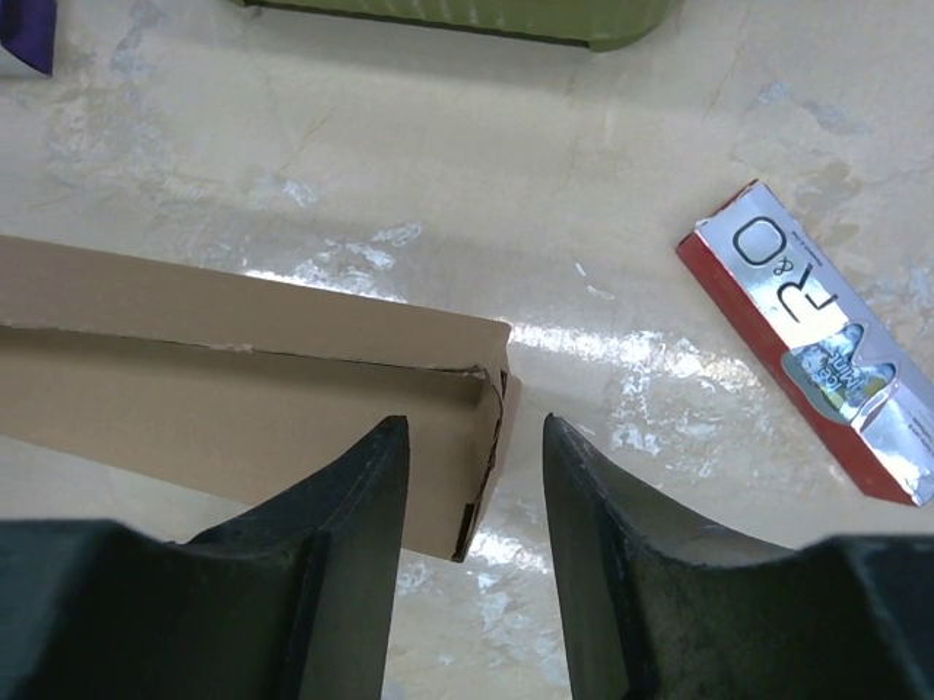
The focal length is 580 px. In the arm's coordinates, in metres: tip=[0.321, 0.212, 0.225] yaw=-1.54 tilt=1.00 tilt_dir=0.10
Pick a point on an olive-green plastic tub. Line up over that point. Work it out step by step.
Olive-green plastic tub: at (607, 25)
Spot straight below the gripper: (515, 429)
Offset right in the image ≈ 0.058 m
Offset up in the image ≈ 0.228 m
Image right, in the arm's axes = (cos(yaw), sin(yaw)) = (cos(-1.54), sin(-1.54)) = (0.031, -1.000)
Image up, in the arm's axes = (-sin(yaw), cos(yaw)) = (1.000, 0.031)
Move = offset right × image right + offset up × image up = 0.058 × (0.031, -1.000) + 0.228 × (1.000, 0.031) = (0.230, -0.051) m
Goal = tip + move = (0.321, 0.212) + (0.230, -0.051) = (0.551, 0.161) m
Length of the move = √(0.230² + (-0.051)²) = 0.236 m
Lined up before moving (within 0.02 m)? 0.236 ≥ 0.02, so no
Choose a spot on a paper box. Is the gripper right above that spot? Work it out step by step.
Paper box: at (857, 387)
Spot straight below the gripper: (515, 429)
Offset right in the image ≈ 0.182 m
Offset up in the image ≈ 0.021 m
Image right, in the arm's axes = (cos(yaw), sin(yaw)) = (cos(-1.54), sin(-1.54)) = (0.031, -1.000)
Image up, in the arm's axes = (-sin(yaw), cos(yaw)) = (1.000, 0.031)
Move = offset right × image right + offset up × image up = 0.182 × (0.031, -1.000) + 0.021 × (1.000, 0.031) = (0.027, -0.181) m
Goal = tip + move = (0.321, 0.212) + (0.027, -0.181) = (0.348, 0.031) m
Length of the move = √(0.027² + (-0.181)²) = 0.183 m
Lined up (within 0.02 m)? 0.183 ≥ 0.02, so no
